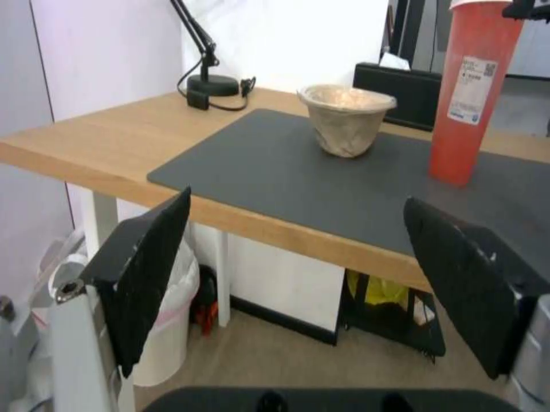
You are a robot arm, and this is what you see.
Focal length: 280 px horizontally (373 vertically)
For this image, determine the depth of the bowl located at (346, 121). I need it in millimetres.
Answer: Looks like 393 millimetres.
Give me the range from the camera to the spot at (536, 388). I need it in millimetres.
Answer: 70 millimetres.
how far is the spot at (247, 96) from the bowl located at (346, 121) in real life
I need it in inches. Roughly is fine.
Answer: Estimated: 18 inches.
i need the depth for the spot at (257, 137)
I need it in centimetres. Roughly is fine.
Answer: Estimated at 49 centimetres.
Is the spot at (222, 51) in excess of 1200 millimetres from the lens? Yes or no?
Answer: no
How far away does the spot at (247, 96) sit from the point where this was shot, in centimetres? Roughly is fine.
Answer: About 78 centimetres.
